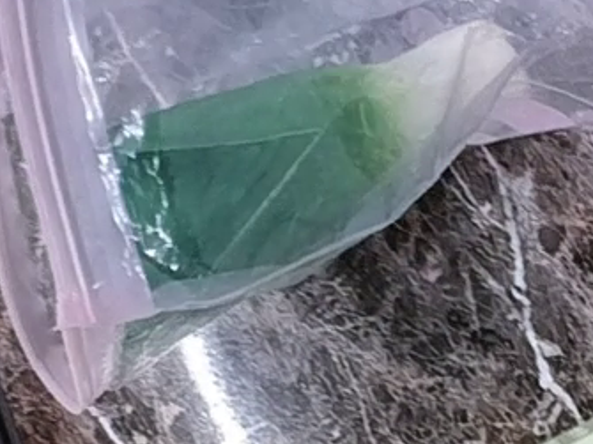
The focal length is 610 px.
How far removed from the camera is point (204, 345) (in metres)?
0.351

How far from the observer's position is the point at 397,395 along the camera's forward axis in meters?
0.313

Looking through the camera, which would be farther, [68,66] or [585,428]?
[585,428]

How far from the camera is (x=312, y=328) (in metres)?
0.334

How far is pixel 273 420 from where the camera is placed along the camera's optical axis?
33.0cm

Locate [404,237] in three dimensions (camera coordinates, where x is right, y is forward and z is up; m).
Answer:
(0.059, 0.328, -0.009)

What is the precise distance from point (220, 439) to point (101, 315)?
0.263 metres

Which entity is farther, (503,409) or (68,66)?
(503,409)

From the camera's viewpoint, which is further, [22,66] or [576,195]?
[576,195]

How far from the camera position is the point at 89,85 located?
0.101 meters

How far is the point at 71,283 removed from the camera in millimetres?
99

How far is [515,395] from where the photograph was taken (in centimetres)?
29.4

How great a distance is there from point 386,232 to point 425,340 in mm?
63

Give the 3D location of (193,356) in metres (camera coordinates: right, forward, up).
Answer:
(-0.062, 0.352, -0.079)

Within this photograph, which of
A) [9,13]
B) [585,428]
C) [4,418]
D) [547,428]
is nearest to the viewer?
[9,13]

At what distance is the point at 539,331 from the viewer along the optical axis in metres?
0.296

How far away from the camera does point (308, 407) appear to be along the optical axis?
32.6cm

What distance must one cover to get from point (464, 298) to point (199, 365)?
0.158 meters

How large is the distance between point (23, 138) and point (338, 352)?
0.254 metres

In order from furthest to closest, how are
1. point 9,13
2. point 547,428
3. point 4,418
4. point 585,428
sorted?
1. point 4,418
2. point 547,428
3. point 585,428
4. point 9,13

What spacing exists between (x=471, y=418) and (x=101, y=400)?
226mm

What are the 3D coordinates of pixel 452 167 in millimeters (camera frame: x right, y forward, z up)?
(86, 326, 30)

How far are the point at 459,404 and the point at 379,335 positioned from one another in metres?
0.057
